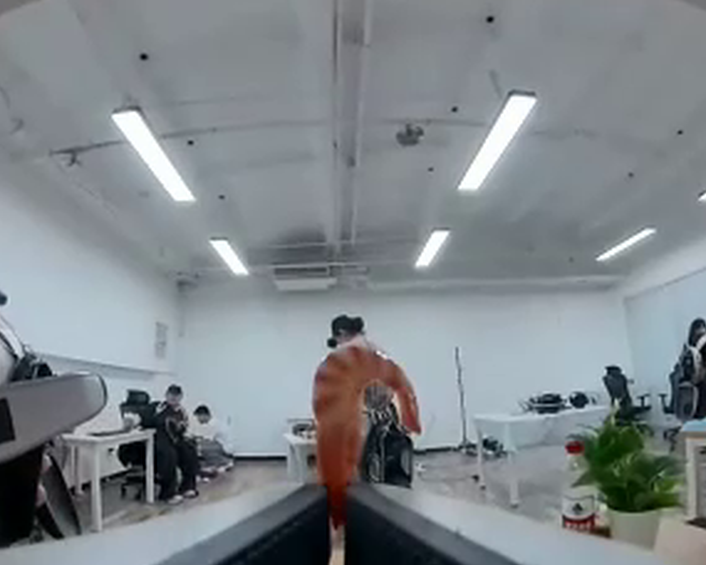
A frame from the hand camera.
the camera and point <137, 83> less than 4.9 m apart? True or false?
True
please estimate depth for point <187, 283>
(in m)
6.49 m
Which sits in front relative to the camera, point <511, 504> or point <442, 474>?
Point <511, 504>
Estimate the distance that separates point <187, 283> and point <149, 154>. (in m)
4.34 m
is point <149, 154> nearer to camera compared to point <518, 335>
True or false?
True
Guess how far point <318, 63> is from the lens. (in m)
2.67 m
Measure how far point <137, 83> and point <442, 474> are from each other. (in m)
5.34 m
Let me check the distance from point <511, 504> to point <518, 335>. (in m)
3.75 m
